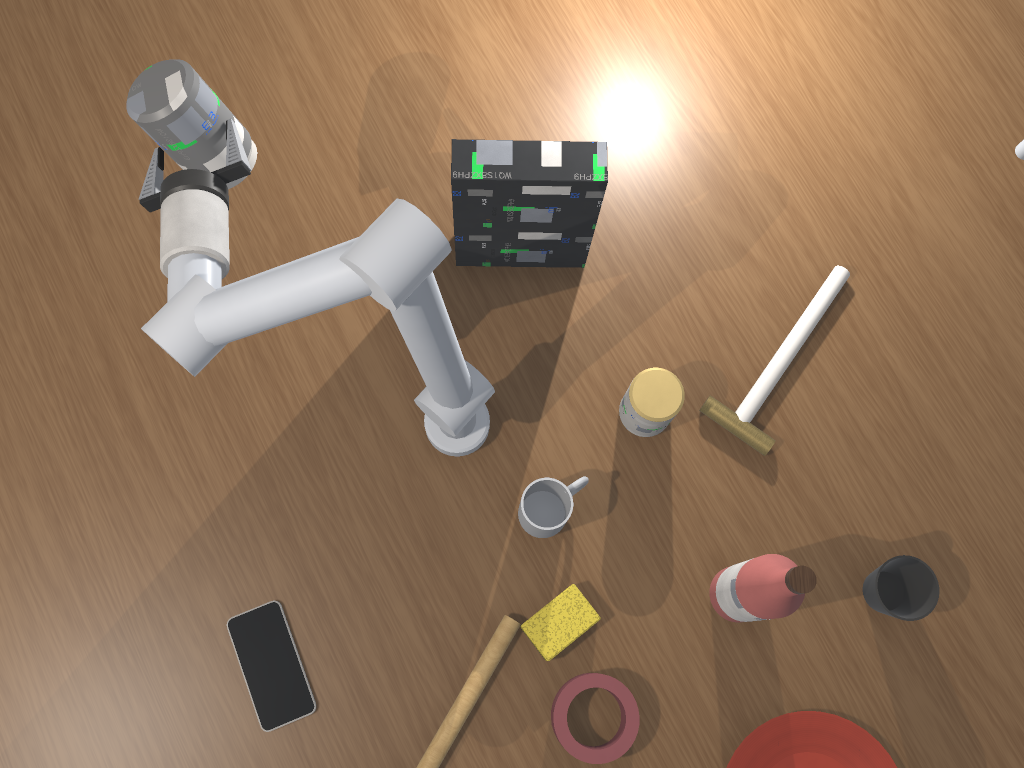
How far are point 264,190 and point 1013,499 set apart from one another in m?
1.168

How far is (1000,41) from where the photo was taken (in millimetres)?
1657

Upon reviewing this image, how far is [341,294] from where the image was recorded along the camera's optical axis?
95.4 cm

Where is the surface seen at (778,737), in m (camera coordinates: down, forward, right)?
(0.464, 1.374, 0.350)

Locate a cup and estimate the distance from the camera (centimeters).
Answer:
(902, 588), 143.6 centimeters

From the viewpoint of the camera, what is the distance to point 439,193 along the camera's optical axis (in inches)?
61.57

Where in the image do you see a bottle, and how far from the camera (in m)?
(761, 588), 1.218 m

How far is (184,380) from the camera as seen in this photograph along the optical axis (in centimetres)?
148.1

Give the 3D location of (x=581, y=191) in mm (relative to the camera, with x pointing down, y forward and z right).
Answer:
(-236, 1285, 85)

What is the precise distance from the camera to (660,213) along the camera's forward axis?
1.567 meters

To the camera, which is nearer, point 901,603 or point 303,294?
point 303,294

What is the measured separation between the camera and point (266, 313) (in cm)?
98.2

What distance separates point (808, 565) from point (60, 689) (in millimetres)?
1015

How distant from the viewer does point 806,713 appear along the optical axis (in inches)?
54.22

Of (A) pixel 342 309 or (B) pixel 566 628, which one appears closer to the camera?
(B) pixel 566 628

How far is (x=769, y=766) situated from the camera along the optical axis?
54.01 inches

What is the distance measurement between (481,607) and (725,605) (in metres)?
0.324

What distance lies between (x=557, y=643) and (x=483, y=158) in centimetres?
62.9

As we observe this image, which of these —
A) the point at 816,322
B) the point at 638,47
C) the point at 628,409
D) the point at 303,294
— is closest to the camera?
the point at 303,294
